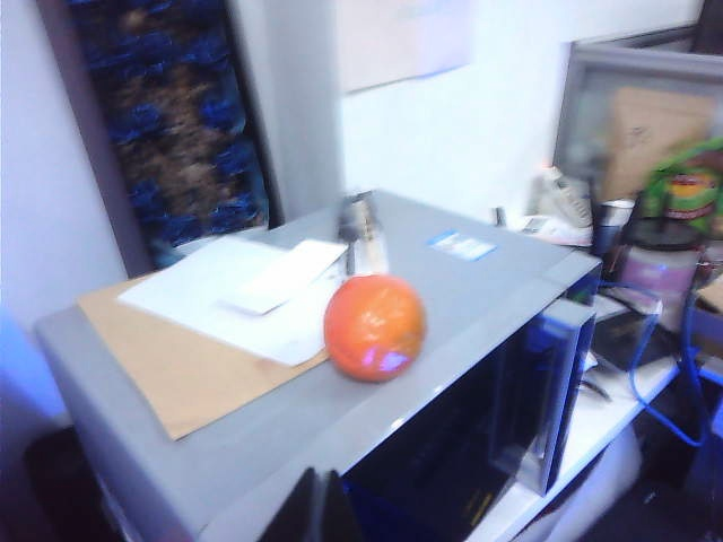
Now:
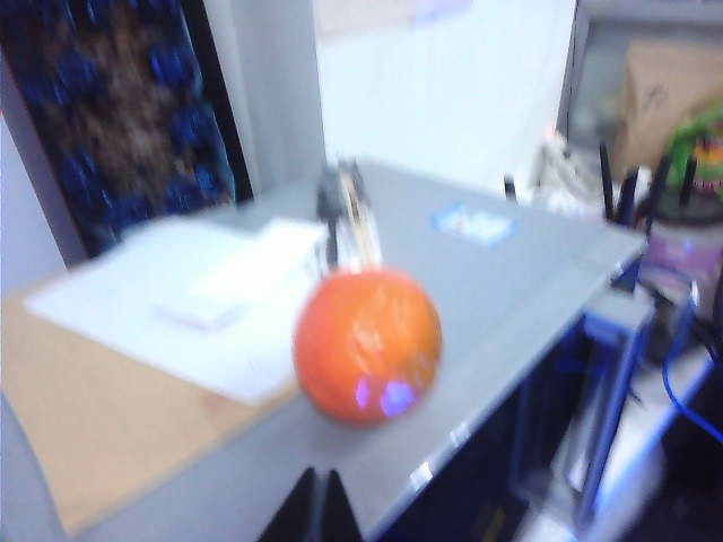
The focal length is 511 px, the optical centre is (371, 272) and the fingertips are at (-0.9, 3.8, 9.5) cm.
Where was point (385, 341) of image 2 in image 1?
[387, 323]
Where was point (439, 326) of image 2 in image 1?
[425, 316]
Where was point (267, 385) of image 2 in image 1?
[303, 357]
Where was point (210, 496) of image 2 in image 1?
[266, 421]
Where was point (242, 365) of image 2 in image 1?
[284, 342]
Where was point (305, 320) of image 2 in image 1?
[331, 308]
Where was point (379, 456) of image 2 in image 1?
[379, 400]
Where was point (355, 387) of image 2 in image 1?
[365, 354]
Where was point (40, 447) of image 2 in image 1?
[145, 389]
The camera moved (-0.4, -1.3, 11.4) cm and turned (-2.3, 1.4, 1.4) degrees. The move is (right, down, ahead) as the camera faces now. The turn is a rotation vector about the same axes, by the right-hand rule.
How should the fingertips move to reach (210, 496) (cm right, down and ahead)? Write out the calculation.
Match in image 1: (266, 421)
Lens distortion: small
With the camera's turn undone = (266, 421) rotated by (2.3, -1.4, -1.4) degrees = (258, 402)
Disparity in y = 402 − 496 = -94 px
Pixels from centre = 402 − 272 = 130 px
Depth = (focal length × move down − pixels from centre × move ahead) ÷ disparity = (511 × (-1.3) − 130 × 11.4) ÷ (-94) = (-664.3 − 1482) ÷ (-94) = -2146.3 ÷ (-94) = 22.8 cm
Right of the camera = (x − centre x) × depth ÷ focal length = (210 − 371) × 22.8 ÷ 511 = -7.2 cm
Down from the camera = (y − centre y) × depth ÷ focal length = (496 − 272) × 22.8 ÷ 511 = 10.0 cm
From the fingertips = (right, down, depth) − fingertips = (-7.2, 10.0, 22.8) − (-0.9, 3.8, 9.5) = (-6.3, 6.2, 13.3) cm
Between the fingers? no
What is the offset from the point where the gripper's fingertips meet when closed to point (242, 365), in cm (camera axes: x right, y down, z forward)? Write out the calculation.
Match in image 1: (284, 342)
Lens distortion: small
With the camera's turn undone = (284, 342) rotated by (2.3, -1.4, -1.4) degrees = (273, 324)
Disparity in y = 324 − 365 = -41 px
Pixels from centre = 324 − 272 = 52 px
Depth = (focal length × move down − pixels from centre × move ahead) ÷ disparity = (511 × (-1.3) − 52 × 11.4) ÷ (-41) = (-664.3 − 592.8) ÷ (-41) = -1257.1 ÷ (-41) = 30.7 cm
Right of the camera = (x − centre x) × depth ÷ focal length = (242 − 371) × 30.7 ÷ 511 = -7.8 cm
Down from the camera = (y − centre y) × depth ÷ focal length = (365 − 272) × 30.7 ÷ 511 = 5.6 cm
From the fingertips = (right, down, depth) − fingertips = (-7.8, 5.6, 30.7) − (-0.9, 3.8, 9.5) = (-6.9, 1.8, 21.2) cm
Between the fingers? no
